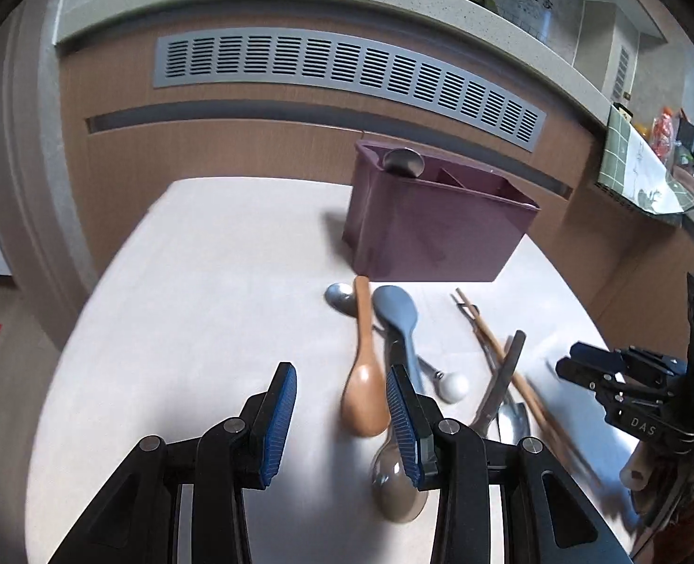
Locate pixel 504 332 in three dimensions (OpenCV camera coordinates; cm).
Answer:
(15.1, 4.7, 24.6)

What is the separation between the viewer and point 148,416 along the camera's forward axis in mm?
129

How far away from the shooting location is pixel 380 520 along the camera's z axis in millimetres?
115

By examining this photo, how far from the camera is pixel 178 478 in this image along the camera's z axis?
58mm

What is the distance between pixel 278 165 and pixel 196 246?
7.39 inches

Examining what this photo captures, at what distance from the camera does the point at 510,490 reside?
56 millimetres

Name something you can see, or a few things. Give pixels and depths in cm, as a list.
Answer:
- white-tipped utensil (453, 385): 17.6 cm
- grey vent grille (347, 66): 29.4 cm
- blue spatula (397, 315): 21.5 cm
- metal spoon (397, 480): 13.2 cm
- white table (197, 283): 21.8 cm
- metal ladle bowl (402, 161): 18.4 cm

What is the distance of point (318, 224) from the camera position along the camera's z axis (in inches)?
12.50

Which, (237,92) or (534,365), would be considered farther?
(237,92)

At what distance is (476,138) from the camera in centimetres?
37.1

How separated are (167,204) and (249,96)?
174mm

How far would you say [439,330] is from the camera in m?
0.232

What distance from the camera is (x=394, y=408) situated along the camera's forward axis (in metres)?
0.101

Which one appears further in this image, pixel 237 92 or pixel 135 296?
pixel 237 92

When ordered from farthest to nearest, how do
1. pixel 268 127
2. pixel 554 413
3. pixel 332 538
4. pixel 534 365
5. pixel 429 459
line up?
1. pixel 268 127
2. pixel 534 365
3. pixel 554 413
4. pixel 332 538
5. pixel 429 459

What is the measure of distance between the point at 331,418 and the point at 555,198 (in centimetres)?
56.4

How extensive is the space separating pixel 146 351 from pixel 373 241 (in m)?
0.194

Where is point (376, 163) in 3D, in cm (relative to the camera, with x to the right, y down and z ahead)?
(2.2, -8.9, 20.4)
